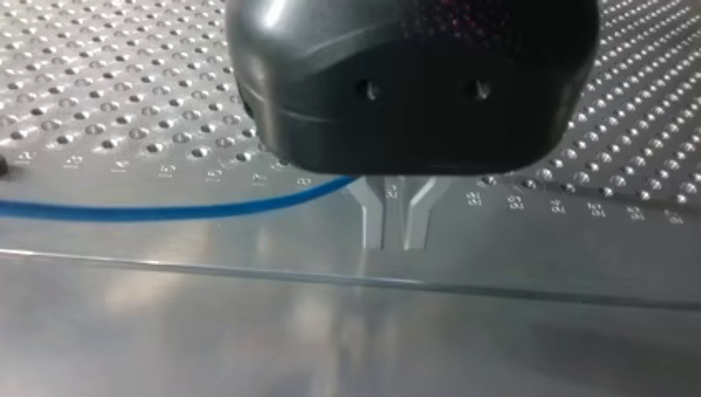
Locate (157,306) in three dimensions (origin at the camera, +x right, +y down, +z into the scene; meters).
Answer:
(-0.067, 0.032, 0.171)

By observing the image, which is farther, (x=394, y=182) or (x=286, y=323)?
(x=394, y=182)

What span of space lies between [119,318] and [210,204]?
0.06 metres

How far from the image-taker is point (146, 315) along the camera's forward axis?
168mm

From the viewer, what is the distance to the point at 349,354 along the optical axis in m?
0.17

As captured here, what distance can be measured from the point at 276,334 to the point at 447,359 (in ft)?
0.19

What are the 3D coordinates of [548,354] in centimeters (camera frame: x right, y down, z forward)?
(6.7, 4.9, 17.7)

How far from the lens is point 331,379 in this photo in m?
0.16

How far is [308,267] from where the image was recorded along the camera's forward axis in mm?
193

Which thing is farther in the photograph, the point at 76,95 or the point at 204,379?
the point at 76,95

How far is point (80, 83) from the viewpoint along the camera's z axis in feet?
0.88

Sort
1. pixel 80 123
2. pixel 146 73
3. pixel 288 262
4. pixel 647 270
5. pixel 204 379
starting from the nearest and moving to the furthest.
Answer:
pixel 204 379, pixel 288 262, pixel 647 270, pixel 80 123, pixel 146 73

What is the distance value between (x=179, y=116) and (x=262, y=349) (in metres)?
0.14

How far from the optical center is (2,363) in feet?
0.49

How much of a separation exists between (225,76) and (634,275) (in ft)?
0.76

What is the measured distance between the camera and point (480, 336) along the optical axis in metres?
0.18

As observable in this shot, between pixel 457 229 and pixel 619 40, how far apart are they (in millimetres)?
289

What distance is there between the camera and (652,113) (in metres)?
0.32

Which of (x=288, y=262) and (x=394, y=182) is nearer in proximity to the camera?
(x=288, y=262)

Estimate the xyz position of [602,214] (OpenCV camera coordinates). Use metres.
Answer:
(0.117, 0.000, 0.239)

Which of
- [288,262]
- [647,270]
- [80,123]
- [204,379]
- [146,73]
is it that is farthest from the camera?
[146,73]

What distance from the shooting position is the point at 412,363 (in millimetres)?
168

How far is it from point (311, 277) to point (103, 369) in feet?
0.24
